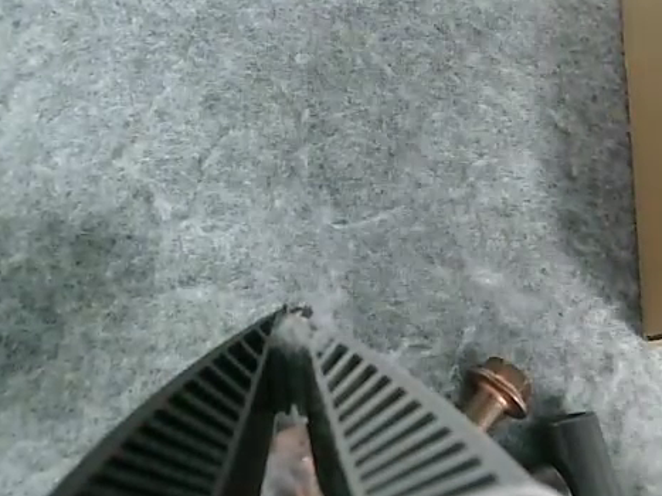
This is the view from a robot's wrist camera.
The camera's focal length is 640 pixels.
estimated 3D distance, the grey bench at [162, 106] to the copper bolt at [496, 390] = 133 millimeters
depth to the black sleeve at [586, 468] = 179 millimeters
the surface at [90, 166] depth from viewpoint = 190 millimeters
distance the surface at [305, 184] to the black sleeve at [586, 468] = 116 millimeters
